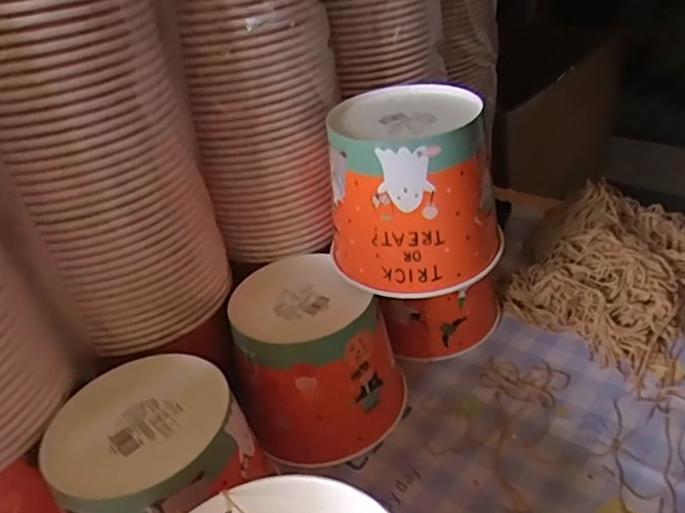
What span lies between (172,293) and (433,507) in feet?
0.908

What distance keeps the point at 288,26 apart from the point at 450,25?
14.78 inches

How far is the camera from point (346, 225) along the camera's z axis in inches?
19.48

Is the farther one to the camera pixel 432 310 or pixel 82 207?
pixel 432 310

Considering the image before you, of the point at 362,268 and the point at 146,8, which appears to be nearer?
the point at 146,8

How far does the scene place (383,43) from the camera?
585 millimetres

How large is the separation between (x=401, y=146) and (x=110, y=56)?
0.669ft

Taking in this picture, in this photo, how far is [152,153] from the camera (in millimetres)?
422

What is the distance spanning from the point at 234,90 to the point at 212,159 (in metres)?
0.066

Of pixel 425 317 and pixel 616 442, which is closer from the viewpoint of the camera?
pixel 616 442

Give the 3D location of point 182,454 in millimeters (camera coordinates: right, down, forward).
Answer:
(-107, 133, 394)

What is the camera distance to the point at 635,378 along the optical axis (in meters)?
0.558

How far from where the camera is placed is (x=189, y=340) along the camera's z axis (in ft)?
1.752

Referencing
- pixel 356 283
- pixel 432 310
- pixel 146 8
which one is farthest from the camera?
pixel 432 310

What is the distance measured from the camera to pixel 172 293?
47.2 cm

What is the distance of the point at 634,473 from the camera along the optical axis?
0.472 metres

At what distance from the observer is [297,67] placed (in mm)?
486

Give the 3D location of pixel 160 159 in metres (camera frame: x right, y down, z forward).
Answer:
(-0.132, -0.071, 0.430)

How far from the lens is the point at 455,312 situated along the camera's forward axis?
597mm

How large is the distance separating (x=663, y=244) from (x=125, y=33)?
2.015ft

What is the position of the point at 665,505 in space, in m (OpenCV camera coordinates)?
(0.256, 0.198, 0.443)

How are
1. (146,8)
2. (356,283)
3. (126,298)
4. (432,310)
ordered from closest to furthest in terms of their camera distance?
(146,8) < (126,298) < (356,283) < (432,310)

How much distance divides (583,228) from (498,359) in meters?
0.212
